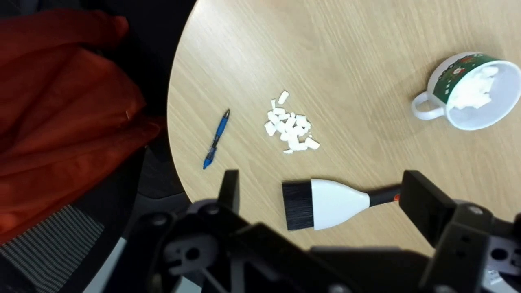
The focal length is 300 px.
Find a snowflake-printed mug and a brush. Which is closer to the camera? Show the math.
Snowflake-printed mug: at (469, 118), depth ~ 51.4 cm
Brush: at (322, 202), depth ~ 64.9 cm
Depths: 51.4 < 64.9
Closer: snowflake-printed mug
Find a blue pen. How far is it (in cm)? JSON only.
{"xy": [209, 160], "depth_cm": 59.8}
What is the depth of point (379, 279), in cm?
8.3
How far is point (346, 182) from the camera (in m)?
0.66
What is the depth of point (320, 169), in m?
0.64
